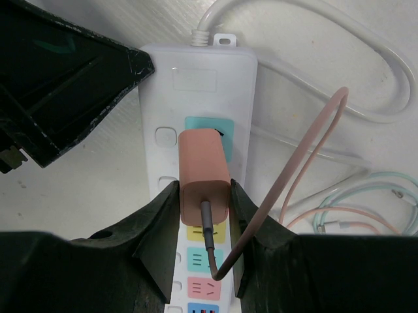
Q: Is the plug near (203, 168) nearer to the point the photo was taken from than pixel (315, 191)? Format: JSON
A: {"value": true}
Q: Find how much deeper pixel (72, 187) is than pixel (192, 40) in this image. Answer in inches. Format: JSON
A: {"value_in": 3.4}
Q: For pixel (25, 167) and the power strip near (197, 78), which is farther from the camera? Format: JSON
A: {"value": "pixel (25, 167)"}
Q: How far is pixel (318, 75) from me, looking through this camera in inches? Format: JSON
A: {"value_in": 7.6}
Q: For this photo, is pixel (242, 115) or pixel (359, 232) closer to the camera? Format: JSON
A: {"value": "pixel (242, 115)"}
